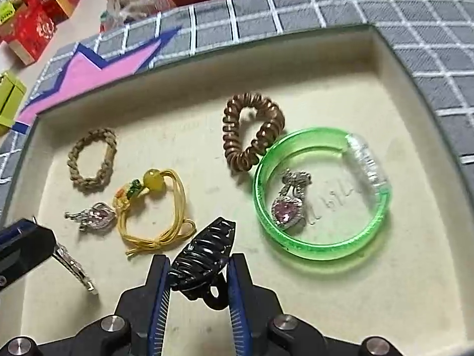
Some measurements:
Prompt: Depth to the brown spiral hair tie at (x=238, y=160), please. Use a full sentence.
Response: The brown spiral hair tie at (x=238, y=160) sits 7.1 inches from the camera.

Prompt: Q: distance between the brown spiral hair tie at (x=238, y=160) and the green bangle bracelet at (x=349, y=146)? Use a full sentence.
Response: The brown spiral hair tie at (x=238, y=160) and the green bangle bracelet at (x=349, y=146) are 2.6 inches apart.

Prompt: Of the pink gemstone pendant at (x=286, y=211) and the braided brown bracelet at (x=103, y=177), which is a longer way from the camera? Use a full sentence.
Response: Comparing the braided brown bracelet at (x=103, y=177) and the pink gemstone pendant at (x=286, y=211), the more distant object is the braided brown bracelet.

